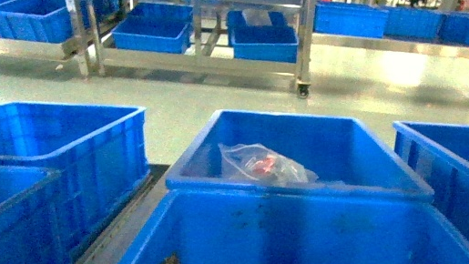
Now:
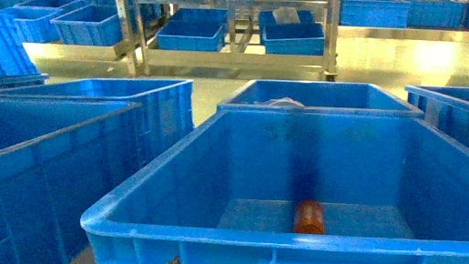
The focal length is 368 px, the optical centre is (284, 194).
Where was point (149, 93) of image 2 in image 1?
[80, 142]
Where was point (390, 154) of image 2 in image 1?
[391, 246]
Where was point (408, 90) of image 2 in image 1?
[396, 128]
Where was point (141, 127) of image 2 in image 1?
[68, 190]
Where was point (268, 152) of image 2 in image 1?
[235, 243]
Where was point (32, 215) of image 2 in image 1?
out of view
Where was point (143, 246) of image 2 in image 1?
out of view
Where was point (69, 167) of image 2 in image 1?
out of view
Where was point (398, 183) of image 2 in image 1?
out of view
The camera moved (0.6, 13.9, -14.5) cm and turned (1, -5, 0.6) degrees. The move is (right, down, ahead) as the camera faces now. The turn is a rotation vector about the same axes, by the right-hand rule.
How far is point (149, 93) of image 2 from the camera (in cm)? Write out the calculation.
Same point in image 1: (80, 142)
Lens distortion: small
Without the rotation = (80, 142) rotated by (-1, 5, -0.6) degrees = (120, 152)
Shift in y = 152 − 93 = 59 px
Pixels from centre = 152 − 194 = -42 px
Depth = (focal length × move down − pixels from centre × move ahead) / shift = (368 × 13.9 − (-42) × (-14.5)) / 59 = (5115.2 − 609) / 59 = 4506.2 / 59 = 76.4 cm
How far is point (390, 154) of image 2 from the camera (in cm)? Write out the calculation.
Same point in image 1: (391, 246)
Lens distortion: small
Without the rotation = (391, 246) rotated by (-1, 5, -0.6) degrees = (428, 253)
Shift in y = 253 − 154 = 99 px
Pixels from centre = 253 − 194 = 59 px
Depth = (focal length × move down − pixels from centre × move ahead) / shift = (368 × 13.9 − 59 × (-14.5)) / 99 = (5115.2 − (-855.5)) / 99 = 5970.7 / 99 = 60.3 cm
